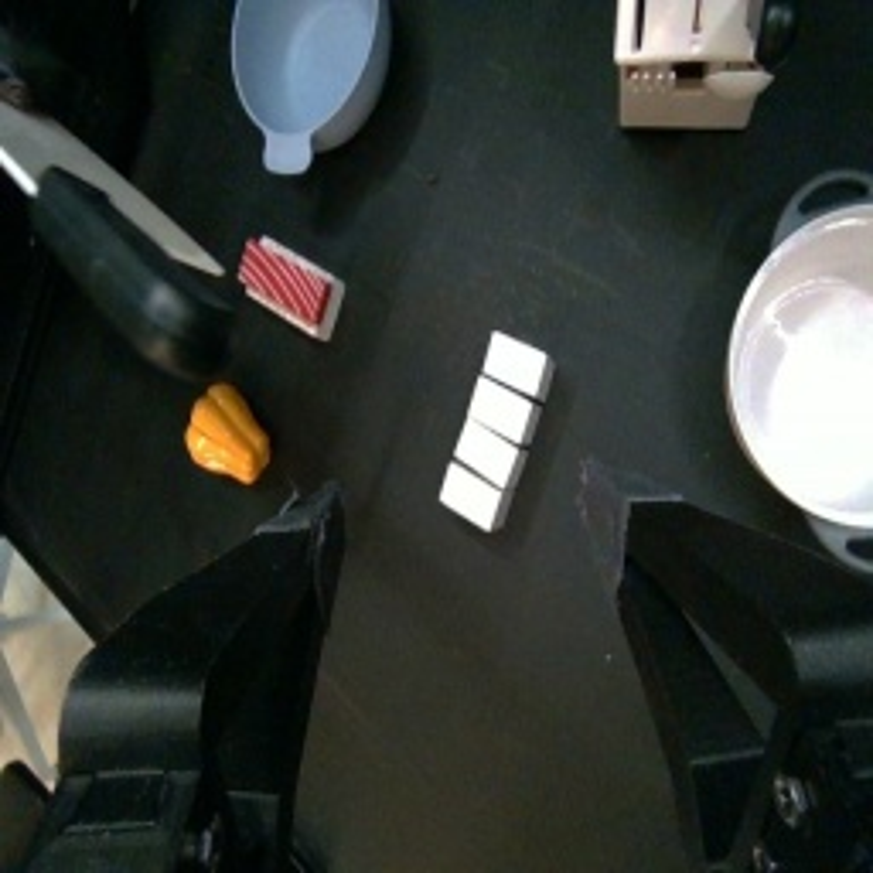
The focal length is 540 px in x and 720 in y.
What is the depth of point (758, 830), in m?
0.081
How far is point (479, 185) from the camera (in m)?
0.425
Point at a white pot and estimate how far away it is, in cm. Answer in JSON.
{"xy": [820, 359], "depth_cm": 32.6}
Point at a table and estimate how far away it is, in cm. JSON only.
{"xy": [410, 346], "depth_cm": 44.4}
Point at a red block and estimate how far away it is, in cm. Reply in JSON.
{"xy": [294, 284], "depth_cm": 45.6}
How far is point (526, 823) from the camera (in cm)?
39.4
